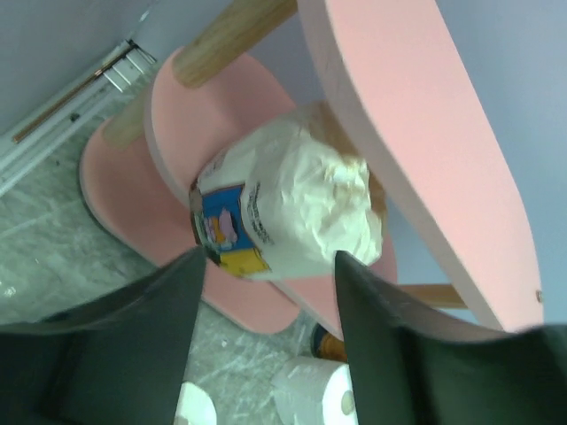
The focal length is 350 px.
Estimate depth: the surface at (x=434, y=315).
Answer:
About 8.0 centimetres
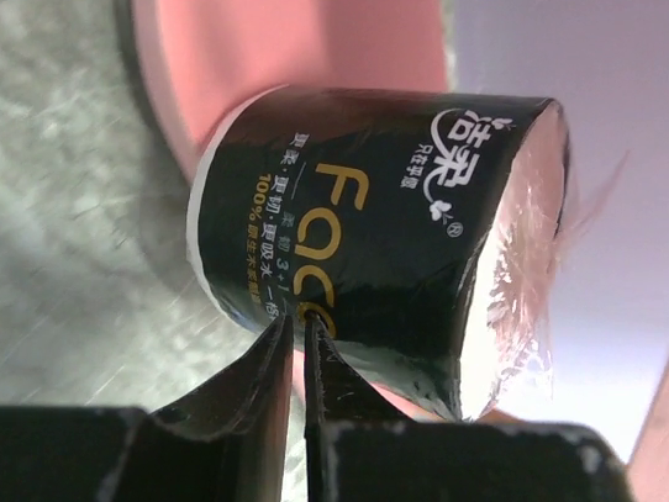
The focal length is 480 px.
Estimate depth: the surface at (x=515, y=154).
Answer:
About 12.0 centimetres
